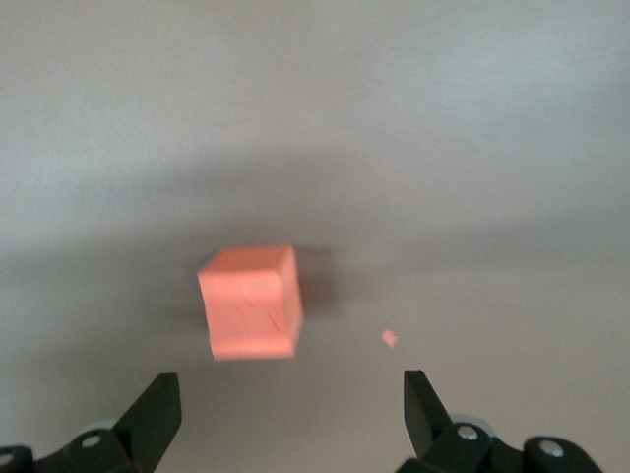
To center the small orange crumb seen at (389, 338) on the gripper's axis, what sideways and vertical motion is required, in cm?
Right 7.4 cm; down 4.5 cm.
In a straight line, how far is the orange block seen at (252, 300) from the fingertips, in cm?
9.9 cm.
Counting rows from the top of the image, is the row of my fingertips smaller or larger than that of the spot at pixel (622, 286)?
Larger.
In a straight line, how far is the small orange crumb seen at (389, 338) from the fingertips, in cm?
17.9 cm.
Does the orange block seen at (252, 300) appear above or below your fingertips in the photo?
Above.
